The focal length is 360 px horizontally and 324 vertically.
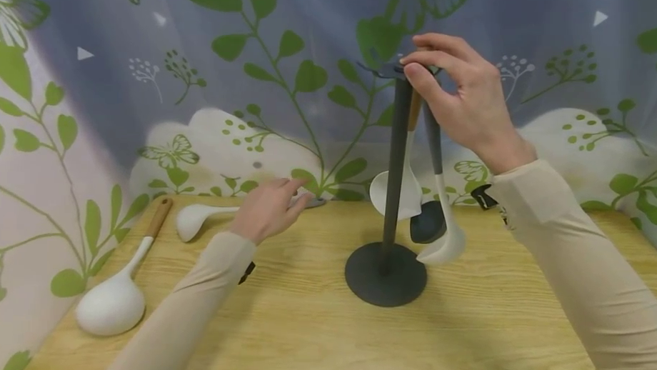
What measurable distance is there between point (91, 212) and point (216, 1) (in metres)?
0.430

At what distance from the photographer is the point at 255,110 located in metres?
0.599

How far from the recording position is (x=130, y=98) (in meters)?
0.649

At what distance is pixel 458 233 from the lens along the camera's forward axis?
44.9 centimetres

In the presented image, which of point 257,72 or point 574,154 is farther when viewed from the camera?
point 574,154

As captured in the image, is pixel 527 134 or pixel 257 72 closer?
pixel 257 72

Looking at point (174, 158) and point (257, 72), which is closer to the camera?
point (257, 72)

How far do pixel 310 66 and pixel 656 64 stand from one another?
1.607 feet

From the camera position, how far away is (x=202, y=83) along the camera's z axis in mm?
581

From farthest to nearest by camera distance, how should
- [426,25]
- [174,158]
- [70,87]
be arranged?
[174,158] > [70,87] > [426,25]

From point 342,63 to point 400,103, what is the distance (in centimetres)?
14.5

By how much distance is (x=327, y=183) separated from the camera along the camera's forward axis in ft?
2.386

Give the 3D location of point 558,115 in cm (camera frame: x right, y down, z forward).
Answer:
(38.3, -12.9, 57.6)

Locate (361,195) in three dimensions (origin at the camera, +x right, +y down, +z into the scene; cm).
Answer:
(7.0, 2.4, 75.7)

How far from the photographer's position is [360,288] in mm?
602

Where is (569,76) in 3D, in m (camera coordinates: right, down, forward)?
(0.359, -0.179, 0.512)

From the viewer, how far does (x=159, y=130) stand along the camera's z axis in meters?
0.704

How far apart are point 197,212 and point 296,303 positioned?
0.275m

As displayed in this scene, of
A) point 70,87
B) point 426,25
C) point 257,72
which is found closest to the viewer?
point 426,25

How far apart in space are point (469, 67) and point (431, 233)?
319mm

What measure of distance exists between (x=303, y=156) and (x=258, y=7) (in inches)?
11.44

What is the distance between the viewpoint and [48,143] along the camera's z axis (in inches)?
21.01

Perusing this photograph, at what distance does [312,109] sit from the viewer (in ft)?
1.866
